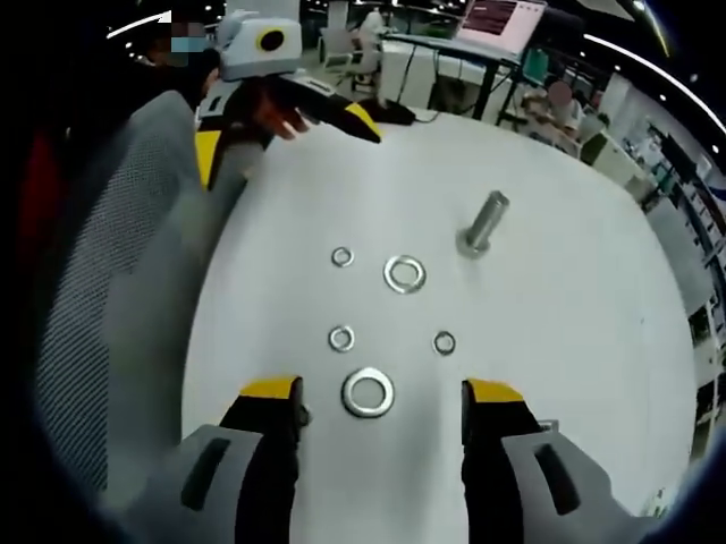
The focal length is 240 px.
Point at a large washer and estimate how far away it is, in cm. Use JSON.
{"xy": [405, 273], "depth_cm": 19.7}
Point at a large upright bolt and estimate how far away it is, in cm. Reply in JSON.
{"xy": [482, 223], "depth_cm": 18.1}
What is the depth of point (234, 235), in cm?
20.5
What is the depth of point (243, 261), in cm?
19.1
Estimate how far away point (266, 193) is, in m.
0.236
